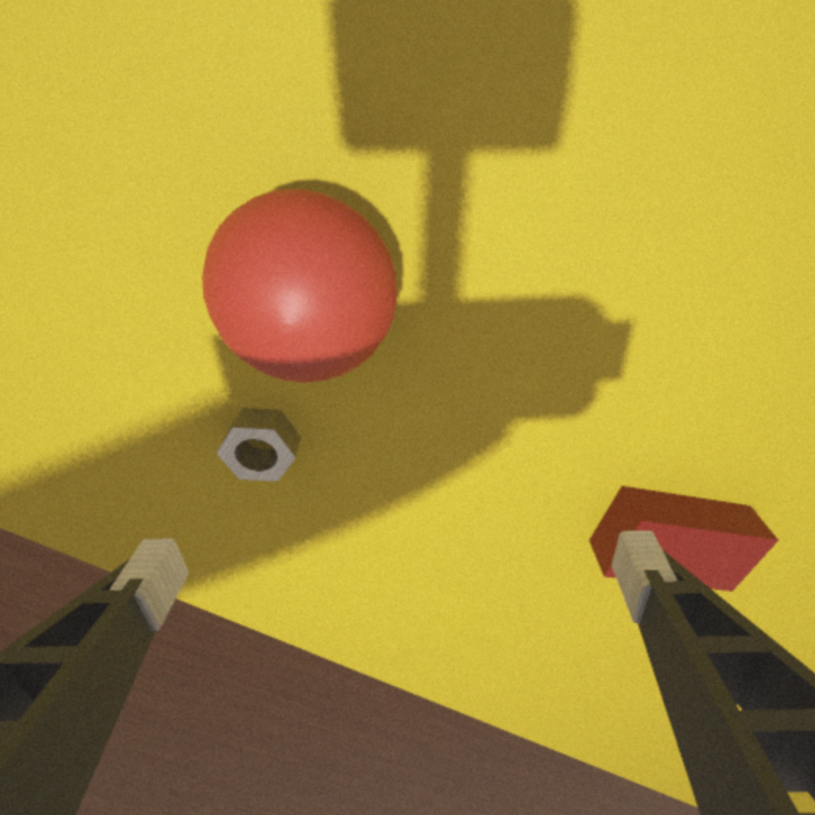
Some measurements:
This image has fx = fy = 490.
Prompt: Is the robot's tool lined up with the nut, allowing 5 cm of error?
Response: no

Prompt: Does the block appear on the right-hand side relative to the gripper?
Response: yes

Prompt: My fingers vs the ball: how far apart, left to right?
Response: Laterally, the ball lies away from the gripper tips by 3 cm to the left.

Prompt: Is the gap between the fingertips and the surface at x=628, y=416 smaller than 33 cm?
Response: yes

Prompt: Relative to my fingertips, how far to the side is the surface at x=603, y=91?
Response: The lateral offset of the surface at x=603, y=91 from the gripper fingertips is 7 cm to the right.

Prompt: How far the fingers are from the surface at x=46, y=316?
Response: Right now, the surface at x=46, y=316 is 20 cm from the gripper tips.

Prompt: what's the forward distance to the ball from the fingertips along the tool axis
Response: The along-axis distance from the fingertips to the ball works out to 7 cm.

